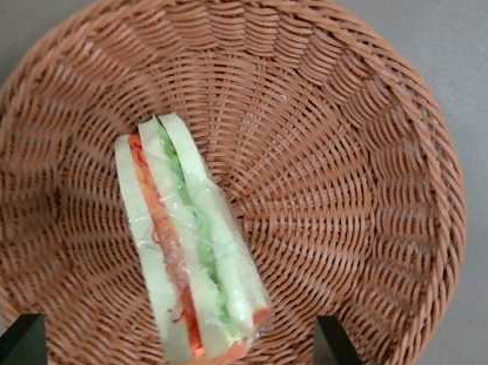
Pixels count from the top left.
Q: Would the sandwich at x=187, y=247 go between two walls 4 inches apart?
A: yes
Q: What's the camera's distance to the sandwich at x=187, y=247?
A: approximately 8.8 inches
